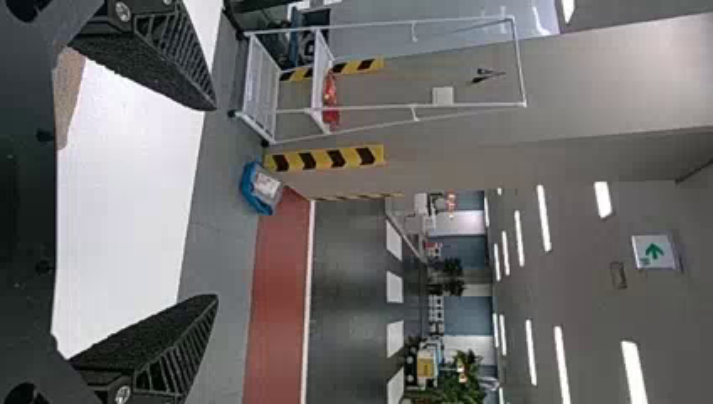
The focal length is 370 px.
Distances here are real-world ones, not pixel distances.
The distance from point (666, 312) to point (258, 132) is 3.21 m.
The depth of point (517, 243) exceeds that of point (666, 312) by 5.99 m.
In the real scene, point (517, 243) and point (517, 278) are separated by 0.89 m, point to point.
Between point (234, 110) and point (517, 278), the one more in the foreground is point (234, 110).
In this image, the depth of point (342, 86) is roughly 2.39 m.
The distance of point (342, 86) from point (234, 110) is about 0.73 m.
